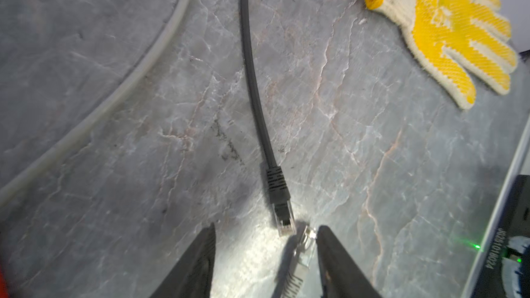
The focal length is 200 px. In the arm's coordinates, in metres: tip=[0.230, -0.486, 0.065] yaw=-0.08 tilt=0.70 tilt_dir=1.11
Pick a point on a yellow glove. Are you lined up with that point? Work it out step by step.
Yellow glove: pixel (443, 10)
Spot straight below the gripper: (239, 217)
Error right in the image ~ 0.214 m
Error up in the image ~ 0.183 m
Image right, in the arm's axes = (cos(yaw), sin(yaw)) = (cos(-0.08), sin(-0.08)) = (0.997, -0.080)
Image up, in the arm's axes = (-sin(yaw), cos(yaw)) = (0.080, 0.997)
Move = error right * image right + error up * image up = 0.214 * (0.997, -0.080) + 0.183 * (0.080, 0.997) = (0.228, 0.165) m
Target = tip + move = (0.230, -0.486) + (0.228, 0.165) = (0.458, -0.321) m
Length of the move = sqrt(0.228**2 + 0.165**2) = 0.281 m
Lined up (within 0.02 m)? 0.281 >= 0.02, so no
